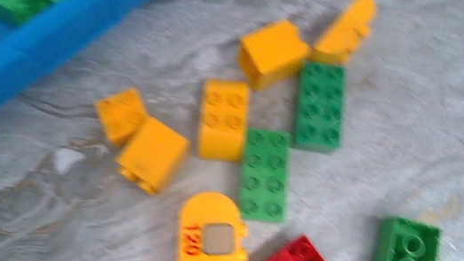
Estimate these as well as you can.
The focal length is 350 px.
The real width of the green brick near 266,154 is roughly 0.030 metres.
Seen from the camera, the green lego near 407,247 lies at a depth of 0.233 metres.
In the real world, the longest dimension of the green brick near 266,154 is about 0.063 metres.
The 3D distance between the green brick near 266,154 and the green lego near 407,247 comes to 0.115 metres.
